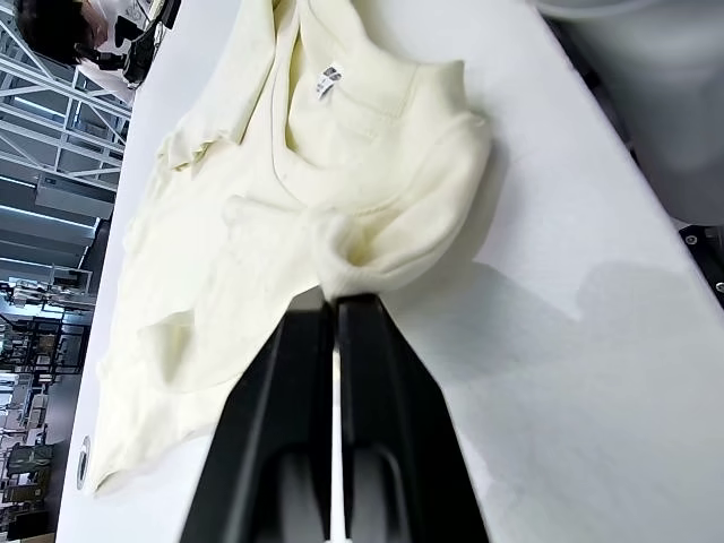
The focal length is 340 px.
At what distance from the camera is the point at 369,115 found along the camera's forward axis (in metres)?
0.14

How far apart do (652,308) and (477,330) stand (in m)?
0.04

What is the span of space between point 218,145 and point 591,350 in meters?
0.30

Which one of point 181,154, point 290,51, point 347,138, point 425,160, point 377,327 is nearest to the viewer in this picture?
point 377,327

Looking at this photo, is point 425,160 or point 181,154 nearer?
point 425,160

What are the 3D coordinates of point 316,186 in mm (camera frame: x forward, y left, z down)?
(161, 20, -47)

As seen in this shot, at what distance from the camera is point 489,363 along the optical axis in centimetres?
9.4

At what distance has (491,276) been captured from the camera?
9.7 centimetres

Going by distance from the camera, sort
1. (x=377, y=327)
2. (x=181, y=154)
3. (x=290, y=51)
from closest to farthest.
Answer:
(x=377, y=327) → (x=290, y=51) → (x=181, y=154)

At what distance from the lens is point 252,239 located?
0.646ft

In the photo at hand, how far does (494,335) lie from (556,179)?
45 millimetres

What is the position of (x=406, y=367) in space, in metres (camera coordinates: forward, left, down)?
(0.066, -0.009, 0.016)

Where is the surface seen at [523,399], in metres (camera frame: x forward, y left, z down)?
(0.089, -0.042, 0.029)

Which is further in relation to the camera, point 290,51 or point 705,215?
point 290,51

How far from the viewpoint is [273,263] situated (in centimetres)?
17.2

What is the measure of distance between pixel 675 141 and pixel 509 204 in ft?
0.13

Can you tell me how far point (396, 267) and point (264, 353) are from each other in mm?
41

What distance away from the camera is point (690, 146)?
7.9cm

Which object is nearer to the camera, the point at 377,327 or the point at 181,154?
the point at 377,327

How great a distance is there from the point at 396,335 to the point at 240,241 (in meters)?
0.16

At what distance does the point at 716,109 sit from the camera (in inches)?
2.86

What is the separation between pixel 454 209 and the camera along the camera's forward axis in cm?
9.3

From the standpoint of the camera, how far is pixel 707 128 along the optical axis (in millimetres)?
75
